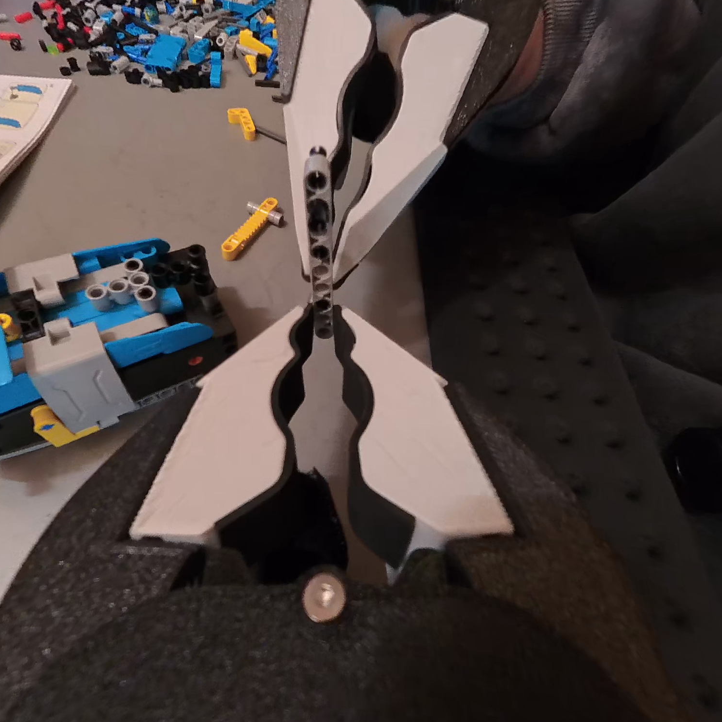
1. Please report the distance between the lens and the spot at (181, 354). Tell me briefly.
About 6.2 inches from the camera.
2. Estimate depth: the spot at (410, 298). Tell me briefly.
About 9.2 inches from the camera.
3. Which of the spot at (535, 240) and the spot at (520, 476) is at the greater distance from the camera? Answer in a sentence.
The spot at (535, 240) lies farther out.
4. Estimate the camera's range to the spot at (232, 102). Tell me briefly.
Roughly 12.0 inches.
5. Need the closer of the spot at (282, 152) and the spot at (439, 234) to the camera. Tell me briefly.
The spot at (439, 234), I think.
